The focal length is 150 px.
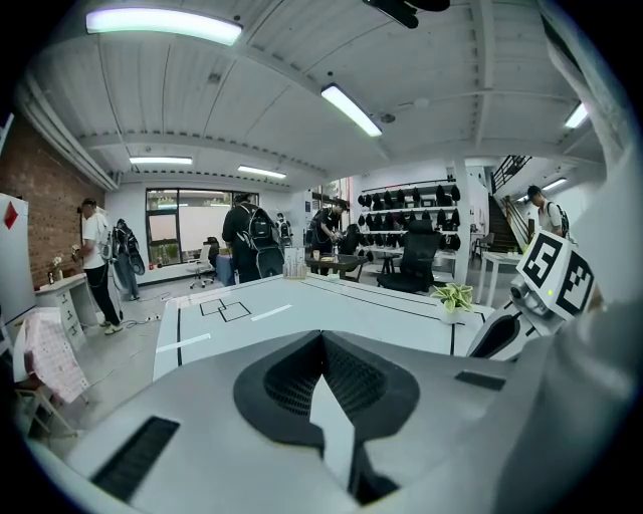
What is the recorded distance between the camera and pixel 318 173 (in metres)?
4.206

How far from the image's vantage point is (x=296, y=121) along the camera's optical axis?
2.052 m

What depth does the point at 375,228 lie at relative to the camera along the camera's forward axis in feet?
10.284

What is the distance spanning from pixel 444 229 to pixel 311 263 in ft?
8.287

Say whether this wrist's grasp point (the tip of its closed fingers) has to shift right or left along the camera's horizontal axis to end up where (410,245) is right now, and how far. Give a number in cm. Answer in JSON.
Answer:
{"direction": "right", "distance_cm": 117.3}

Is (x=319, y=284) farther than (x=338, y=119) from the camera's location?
No

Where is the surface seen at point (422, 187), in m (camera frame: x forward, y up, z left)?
(2.404, 1.328, -1.938)

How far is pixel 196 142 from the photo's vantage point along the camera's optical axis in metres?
1.887

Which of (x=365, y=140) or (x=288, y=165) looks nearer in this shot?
(x=365, y=140)

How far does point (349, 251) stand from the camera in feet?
8.486

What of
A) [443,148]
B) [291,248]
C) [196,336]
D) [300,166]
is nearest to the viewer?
[196,336]

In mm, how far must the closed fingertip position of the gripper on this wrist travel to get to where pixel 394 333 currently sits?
224

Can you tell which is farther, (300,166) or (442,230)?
(300,166)

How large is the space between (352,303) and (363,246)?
3.132m

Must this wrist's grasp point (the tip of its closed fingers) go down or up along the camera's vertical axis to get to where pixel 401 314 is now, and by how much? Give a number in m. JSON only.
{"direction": "down", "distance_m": 0.084}

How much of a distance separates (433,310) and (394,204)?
10.038ft

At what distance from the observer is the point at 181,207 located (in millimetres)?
3230

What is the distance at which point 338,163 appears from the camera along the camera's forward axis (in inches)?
148.41

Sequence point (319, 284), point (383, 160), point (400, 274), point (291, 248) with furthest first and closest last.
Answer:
point (383, 160)
point (400, 274)
point (291, 248)
point (319, 284)

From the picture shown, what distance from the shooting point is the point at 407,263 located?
1.811 m

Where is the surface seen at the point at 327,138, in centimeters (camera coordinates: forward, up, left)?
(258.6, 239.8, -14.4)

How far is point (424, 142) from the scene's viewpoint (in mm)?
2365

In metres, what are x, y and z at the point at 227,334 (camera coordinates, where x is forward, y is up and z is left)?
(0.262, -0.158, 0.187)

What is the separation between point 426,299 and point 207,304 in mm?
645

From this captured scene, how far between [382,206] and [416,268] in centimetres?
178.1

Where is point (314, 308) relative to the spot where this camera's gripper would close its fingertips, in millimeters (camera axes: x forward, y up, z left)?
(273, -81, 21)

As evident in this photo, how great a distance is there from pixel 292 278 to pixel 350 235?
6.713ft
